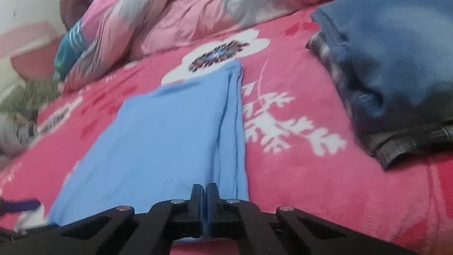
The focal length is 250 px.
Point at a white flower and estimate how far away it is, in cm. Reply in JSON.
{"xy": [248, 38], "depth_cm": 52.9}
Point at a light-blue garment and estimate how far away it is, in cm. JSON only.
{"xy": [177, 136], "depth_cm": 26.6}
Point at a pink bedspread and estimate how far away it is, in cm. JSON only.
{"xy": [307, 162], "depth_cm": 17.2}
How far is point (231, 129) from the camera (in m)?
0.233
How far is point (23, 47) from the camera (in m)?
1.291
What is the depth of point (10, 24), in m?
1.225
